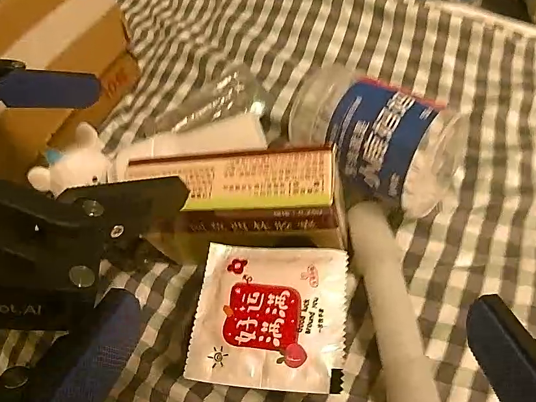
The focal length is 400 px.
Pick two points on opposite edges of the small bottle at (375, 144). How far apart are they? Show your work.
Real span ≈ 5.7 cm
Endpoints: (355, 192), (399, 89)
Span in the image = sqrt((399 - 355)^2 + (192 - 89)^2) = 112 px
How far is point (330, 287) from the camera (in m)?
0.156
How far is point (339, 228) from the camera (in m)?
0.168
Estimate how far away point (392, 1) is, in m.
0.302
